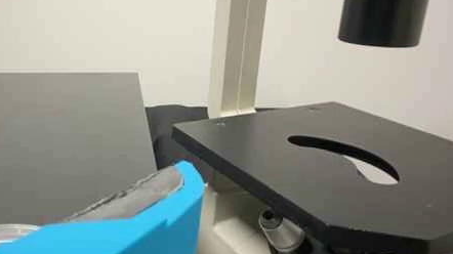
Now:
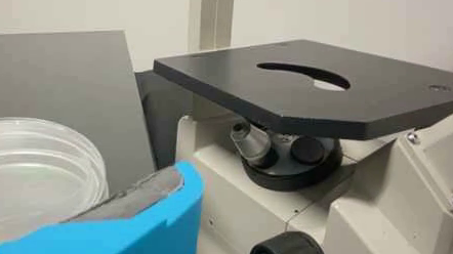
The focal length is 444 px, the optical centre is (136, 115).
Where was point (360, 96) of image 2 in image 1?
[415, 197]
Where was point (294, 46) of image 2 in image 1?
[326, 112]
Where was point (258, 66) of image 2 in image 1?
[289, 139]
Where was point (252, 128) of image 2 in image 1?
[286, 220]
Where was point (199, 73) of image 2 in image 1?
[220, 146]
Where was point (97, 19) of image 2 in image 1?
[110, 52]
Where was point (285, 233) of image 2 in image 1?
out of view
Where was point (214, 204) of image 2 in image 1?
out of view
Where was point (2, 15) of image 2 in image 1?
[13, 45]
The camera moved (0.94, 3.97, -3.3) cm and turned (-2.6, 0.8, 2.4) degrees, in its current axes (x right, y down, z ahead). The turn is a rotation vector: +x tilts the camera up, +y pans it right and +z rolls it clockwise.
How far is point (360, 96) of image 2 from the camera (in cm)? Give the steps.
Match in image 1: (415, 197)
Lens distortion: small
Corrected for the turn = (415, 197) rotated by (2.6, -0.8, -2.4) degrees = (407, 164)
Shift in y = 164 - 96 = 68 px
Pixels from centre = 164 - 115 = 49 px
Depth = (focal length * move down - pixels from centre * move ahead) / shift = (444 * 3.97 - 49 * (-3.3)) / 68 = (1762.68 - (-161.7)) / 68 = 1924.38 / 68 = 28.3 cm
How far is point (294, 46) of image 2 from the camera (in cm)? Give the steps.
Match in image 1: (326, 112)
Lens distortion: small
Corrected for the turn = (326, 112) rotated by (2.6, -0.8, -2.4) degrees = (318, 84)
Shift in y = 84 - 46 = 38 px
Pixels from centre = 84 - 115 = -31 px
Depth = (focal length * move down - pixels from centre * move ahead) / shift = (444 * 3.97 - (-31) * (-3.3)) / 38 = (1762.68 - 102.3) / 38 = 1660.38 / 38 = 43.7 cm
